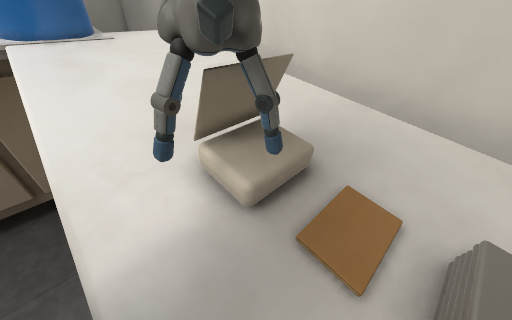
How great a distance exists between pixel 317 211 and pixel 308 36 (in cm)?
73.3

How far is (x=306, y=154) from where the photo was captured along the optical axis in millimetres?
343

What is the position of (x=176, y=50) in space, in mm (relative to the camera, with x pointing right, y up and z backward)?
(-74, 102, -195)

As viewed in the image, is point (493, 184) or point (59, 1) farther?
point (59, 1)

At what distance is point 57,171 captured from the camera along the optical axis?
0.324m

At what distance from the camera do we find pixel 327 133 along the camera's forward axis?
0.483 metres

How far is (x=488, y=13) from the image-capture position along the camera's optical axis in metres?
0.472

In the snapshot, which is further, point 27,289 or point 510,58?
point 27,289

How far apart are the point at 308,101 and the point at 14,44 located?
104.8 cm

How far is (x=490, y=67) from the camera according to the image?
502mm

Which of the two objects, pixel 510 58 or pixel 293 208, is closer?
pixel 293 208

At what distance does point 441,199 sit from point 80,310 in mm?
1346

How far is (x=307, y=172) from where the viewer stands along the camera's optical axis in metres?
0.375

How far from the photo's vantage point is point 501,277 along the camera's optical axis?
198mm

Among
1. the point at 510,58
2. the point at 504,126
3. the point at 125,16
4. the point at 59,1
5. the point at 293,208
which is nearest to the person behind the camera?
the point at 293,208

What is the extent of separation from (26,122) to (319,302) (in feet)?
4.348

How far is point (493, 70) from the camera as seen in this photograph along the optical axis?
500 millimetres

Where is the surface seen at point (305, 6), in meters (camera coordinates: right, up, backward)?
(0.179, 0.554, -0.755)

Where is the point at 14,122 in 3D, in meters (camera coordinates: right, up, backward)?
(-1.035, 0.161, -0.895)

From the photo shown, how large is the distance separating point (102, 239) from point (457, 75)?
32.84 inches

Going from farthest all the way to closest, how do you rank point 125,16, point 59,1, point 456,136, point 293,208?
point 125,16
point 59,1
point 456,136
point 293,208

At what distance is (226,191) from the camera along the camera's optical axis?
12.78 inches

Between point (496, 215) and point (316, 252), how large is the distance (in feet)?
1.076
